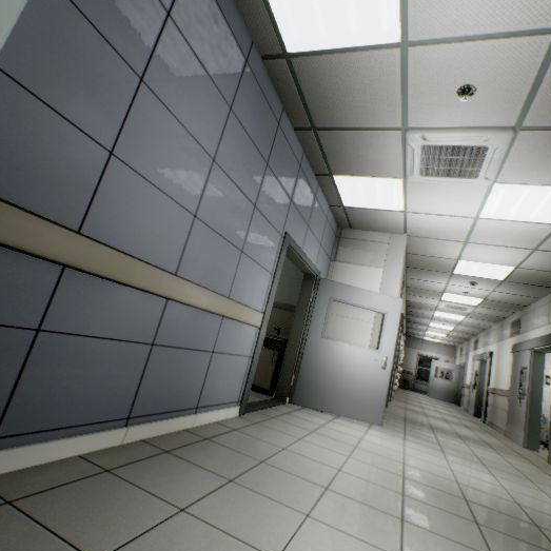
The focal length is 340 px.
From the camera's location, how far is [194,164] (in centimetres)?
246

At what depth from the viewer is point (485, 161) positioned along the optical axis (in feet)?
11.5

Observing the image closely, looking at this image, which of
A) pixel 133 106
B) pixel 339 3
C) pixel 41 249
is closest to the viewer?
pixel 41 249

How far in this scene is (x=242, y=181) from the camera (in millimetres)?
3100

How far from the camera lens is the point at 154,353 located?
242cm

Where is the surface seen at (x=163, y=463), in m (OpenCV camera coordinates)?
(-0.68, 1.15, 2.14)

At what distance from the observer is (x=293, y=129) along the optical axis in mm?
3921

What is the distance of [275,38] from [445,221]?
3.78 meters

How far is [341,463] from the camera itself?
9.93ft

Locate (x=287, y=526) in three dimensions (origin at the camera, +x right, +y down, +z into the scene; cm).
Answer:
(6, 127, 176)

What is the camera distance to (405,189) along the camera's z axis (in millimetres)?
4589

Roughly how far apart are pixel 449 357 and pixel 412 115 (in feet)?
70.2

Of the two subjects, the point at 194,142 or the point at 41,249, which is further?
the point at 194,142

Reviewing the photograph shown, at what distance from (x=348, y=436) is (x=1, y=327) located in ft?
12.3

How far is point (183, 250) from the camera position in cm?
252

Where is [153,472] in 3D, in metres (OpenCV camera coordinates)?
(-0.69, 1.11, 1.98)

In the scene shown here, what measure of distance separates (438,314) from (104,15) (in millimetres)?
13128

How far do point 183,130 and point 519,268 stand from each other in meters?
6.62

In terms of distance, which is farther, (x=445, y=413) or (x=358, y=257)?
(x=445, y=413)

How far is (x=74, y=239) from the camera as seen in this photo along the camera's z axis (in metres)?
1.68

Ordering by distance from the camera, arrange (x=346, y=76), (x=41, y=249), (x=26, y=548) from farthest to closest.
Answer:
1. (x=346, y=76)
2. (x=41, y=249)
3. (x=26, y=548)

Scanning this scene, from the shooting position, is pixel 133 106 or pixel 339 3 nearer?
pixel 133 106

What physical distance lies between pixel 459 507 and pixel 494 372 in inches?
396
